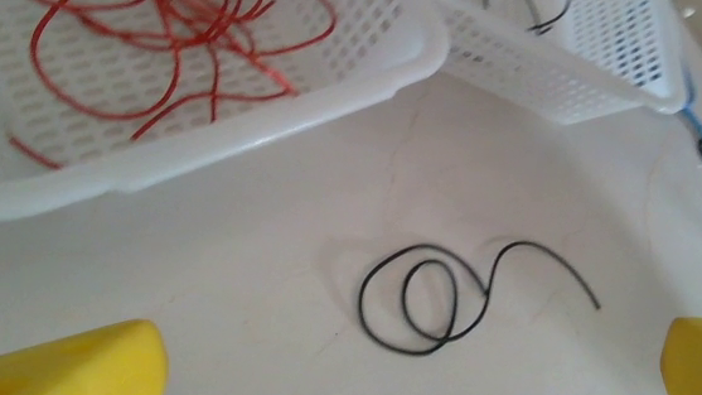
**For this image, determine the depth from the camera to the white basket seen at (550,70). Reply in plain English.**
That's 374 millimeters.

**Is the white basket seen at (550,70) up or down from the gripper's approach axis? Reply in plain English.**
For pointing at the white basket seen at (550,70), the required vertical shift in the gripper's own frame is down.

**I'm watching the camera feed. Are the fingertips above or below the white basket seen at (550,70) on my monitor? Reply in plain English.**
The fingertips appear below the white basket seen at (550,70) in the shot.

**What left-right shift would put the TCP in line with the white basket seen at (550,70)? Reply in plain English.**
For the white basket seen at (550,70): 107 millimeters to the right.

